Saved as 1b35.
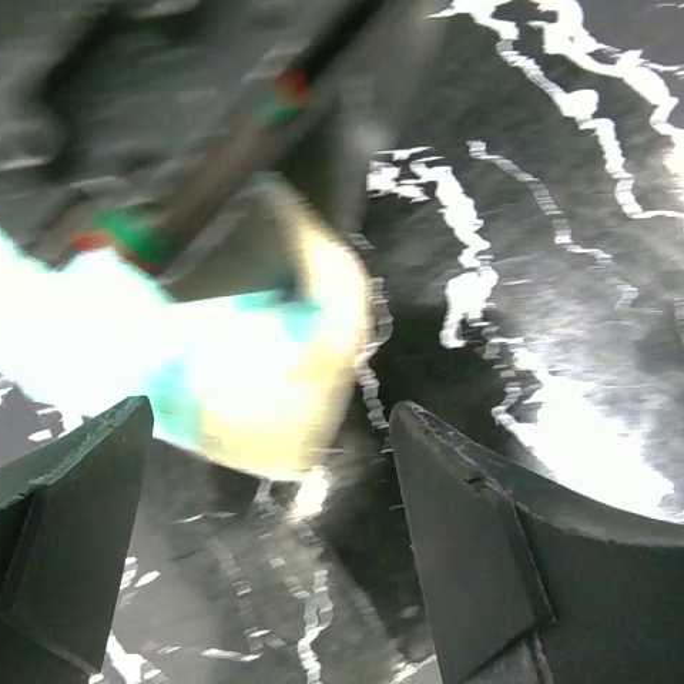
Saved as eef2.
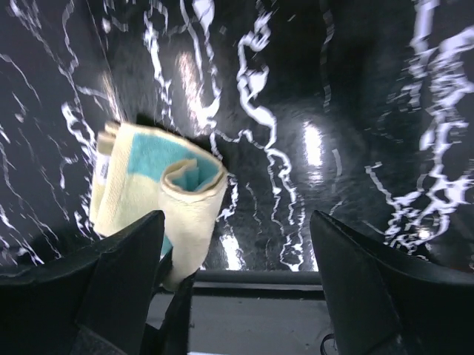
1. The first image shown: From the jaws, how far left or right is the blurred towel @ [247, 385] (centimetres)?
I'd say 0.6 cm left.
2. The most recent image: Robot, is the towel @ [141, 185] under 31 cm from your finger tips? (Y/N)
Y
